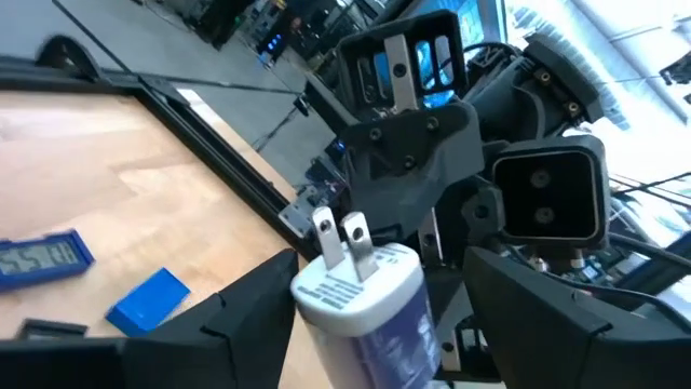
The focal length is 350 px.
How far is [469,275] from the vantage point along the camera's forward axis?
0.103m

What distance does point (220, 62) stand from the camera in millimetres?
3924

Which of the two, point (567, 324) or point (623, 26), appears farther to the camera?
point (623, 26)

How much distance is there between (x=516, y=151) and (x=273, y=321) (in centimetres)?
14.3

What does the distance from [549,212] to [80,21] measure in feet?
10.276

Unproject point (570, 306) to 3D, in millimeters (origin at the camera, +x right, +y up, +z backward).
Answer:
(43, -21, -67)

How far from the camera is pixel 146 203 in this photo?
38.3cm

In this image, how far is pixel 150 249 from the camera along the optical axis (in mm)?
343

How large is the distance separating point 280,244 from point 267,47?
511.9cm

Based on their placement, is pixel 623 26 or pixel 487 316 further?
pixel 623 26

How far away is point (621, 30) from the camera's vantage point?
121.95 inches

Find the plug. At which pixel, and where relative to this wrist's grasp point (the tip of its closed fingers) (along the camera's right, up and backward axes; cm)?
(362, 297), offset (-0.7, -0.4, 2.8)

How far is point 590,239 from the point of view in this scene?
0.518 feet

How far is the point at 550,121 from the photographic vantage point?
212 millimetres

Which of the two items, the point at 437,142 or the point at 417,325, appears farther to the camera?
the point at 437,142

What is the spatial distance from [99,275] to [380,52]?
28.6 centimetres

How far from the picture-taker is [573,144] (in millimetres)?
156

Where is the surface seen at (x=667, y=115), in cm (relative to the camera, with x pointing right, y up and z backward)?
(308.9, 80.5, -335.2)
